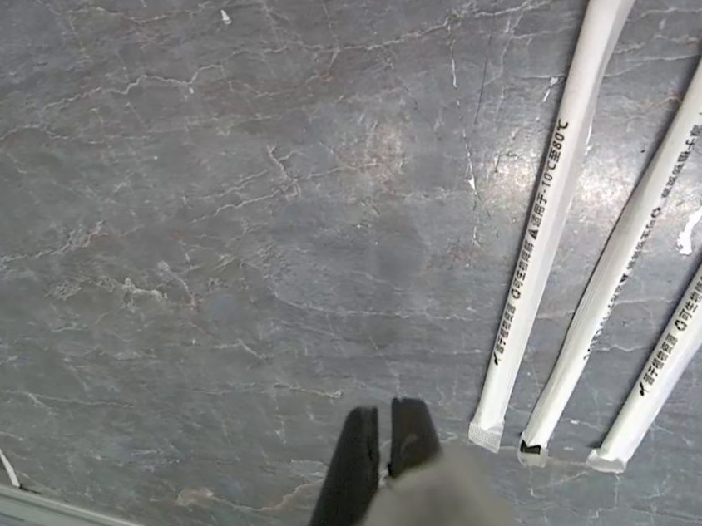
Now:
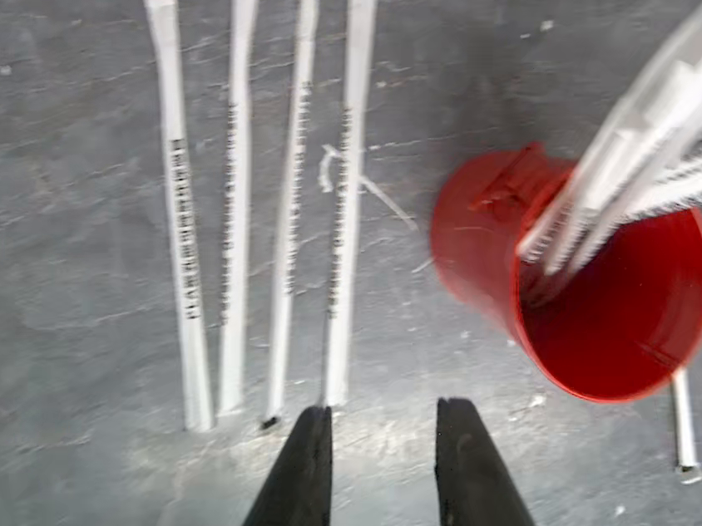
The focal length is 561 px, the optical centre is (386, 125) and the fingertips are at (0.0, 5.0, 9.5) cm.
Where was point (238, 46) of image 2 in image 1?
[597, 25]
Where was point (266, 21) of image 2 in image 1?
out of view
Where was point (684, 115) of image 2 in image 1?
out of view
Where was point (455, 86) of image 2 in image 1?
out of view
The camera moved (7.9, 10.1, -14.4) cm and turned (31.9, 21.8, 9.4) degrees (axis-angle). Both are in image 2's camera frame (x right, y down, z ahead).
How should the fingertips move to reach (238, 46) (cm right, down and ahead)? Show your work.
Same point in image 1: (597, 25)
Lens distortion: small
Corrected for the turn = (597, 25) rotated by (-31.9, -21.8, -9.4) degrees = (382, 332)
Disparity in y = 332 − 46 = 286 px
Pixels from centre = 332 − 125 = 207 px
Depth = (focal length × move down − pixels from centre × move ahead) ÷ disparity = (561 × 10.1 − 207 × (-14.4)) ÷ 286 = (5666.1 − (-2980.8)) ÷ 286 = 8646.9 ÷ 286 = 30.2 cm
Right of the camera ≈ -8.0 cm
Down from the camera ≈ -4.0 cm
From the fingertips = (right, down, depth) − fingertips = (-8.0, -4.0, 30.2) − (0.0, 5.0, 9.5) = (-8.0, -9.0, 20.7) cm
Would closing now pinch that exact spot? no
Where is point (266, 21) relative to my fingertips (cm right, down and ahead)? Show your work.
Same point in image 1: out of view, so can't triangulate
Depth ≈ 31.2 cm
Right of the camera ≈ -6.7 cm
Down from the camera ≈ -5.4 cm
From the fingertips = (right, down, depth) − fingertips = (-6.7, -5.4, 31.2) − (0.0, 5.0, 9.5) = (-6.7, -10.4, 21.7) cm
Would closing now pinch that exact spot? no
